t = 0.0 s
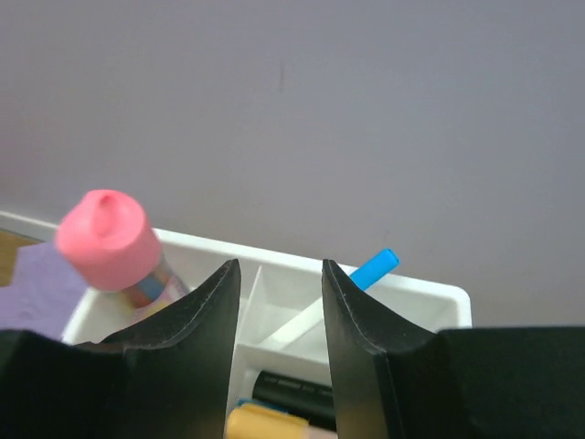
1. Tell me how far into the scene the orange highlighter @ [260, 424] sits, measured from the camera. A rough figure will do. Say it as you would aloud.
one hundred ninety-three millimetres
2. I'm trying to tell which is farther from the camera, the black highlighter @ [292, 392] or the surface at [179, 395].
the black highlighter @ [292, 392]
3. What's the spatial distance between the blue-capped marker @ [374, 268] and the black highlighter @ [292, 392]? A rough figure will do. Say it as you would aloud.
ninety-three millimetres
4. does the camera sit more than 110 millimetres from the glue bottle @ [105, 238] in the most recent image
yes
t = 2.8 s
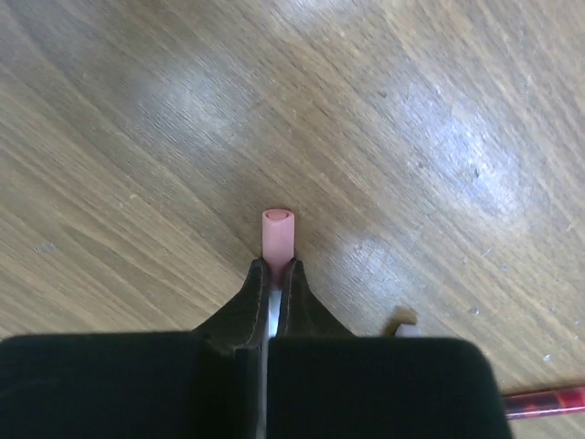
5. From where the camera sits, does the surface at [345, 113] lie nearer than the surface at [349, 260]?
yes
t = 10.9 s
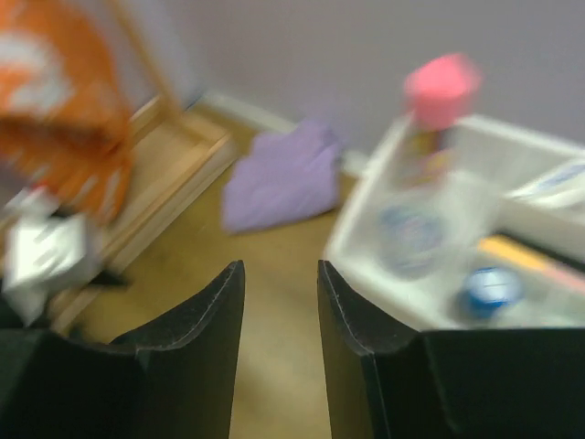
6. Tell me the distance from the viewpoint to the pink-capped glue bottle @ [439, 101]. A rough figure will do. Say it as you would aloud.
two hundred fifty-three millimetres
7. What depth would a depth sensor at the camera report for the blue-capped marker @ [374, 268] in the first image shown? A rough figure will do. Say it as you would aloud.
two hundred nineteen millimetres
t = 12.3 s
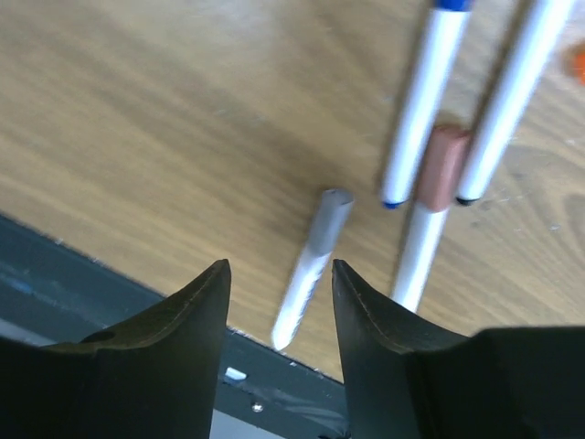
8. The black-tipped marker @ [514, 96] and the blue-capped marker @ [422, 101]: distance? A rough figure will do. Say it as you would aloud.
twenty-seven millimetres
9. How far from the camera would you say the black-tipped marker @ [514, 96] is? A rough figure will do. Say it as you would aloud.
one hundred seven millimetres
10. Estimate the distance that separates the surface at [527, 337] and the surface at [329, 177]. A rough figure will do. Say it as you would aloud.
one hundred nineteen millimetres
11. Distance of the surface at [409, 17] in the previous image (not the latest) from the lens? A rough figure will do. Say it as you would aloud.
four hundred five millimetres
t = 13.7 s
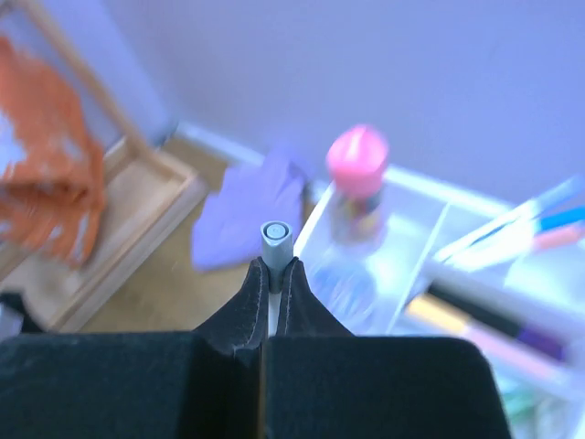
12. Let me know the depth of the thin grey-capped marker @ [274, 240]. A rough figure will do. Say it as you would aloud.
one hundred twenty-seven millimetres
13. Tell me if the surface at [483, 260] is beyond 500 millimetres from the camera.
no
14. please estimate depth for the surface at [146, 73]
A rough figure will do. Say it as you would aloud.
seven hundred fifty-three millimetres
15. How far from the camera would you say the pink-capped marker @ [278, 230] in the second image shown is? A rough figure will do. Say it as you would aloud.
one hundred thirty-seven millimetres
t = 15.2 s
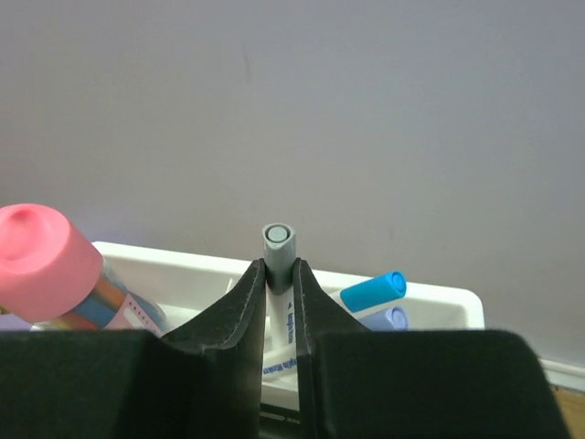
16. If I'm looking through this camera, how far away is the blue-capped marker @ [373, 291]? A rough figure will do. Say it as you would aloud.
one hundred fifty-eight millimetres
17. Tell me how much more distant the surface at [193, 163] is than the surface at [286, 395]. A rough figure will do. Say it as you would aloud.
one hundred forty-four millimetres
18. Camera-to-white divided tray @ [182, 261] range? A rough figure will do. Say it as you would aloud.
two hundred fourteen millimetres
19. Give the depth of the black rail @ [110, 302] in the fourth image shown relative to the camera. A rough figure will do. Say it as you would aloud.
two hundred thirty-nine millimetres
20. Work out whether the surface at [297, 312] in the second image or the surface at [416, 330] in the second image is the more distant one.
the surface at [416, 330] in the second image
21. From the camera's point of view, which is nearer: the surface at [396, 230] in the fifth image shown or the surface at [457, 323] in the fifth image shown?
the surface at [457, 323] in the fifth image shown
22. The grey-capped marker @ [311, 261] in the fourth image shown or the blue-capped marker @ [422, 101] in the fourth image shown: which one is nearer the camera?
the blue-capped marker
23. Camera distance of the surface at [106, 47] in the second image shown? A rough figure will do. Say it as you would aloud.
one hundred twenty millimetres
